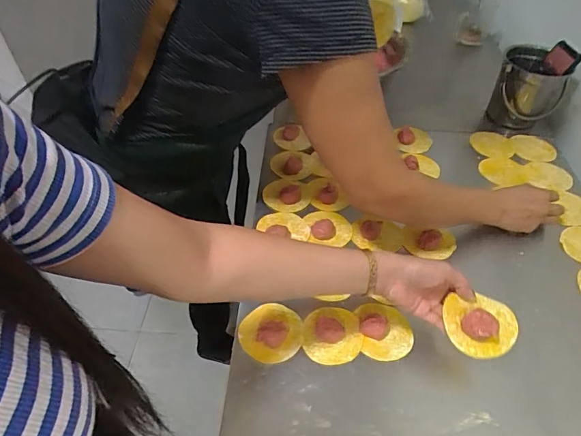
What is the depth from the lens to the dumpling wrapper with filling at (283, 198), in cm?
73.0
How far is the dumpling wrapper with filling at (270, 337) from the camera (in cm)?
55.4
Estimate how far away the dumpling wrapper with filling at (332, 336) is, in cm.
55.2
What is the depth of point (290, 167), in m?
0.780
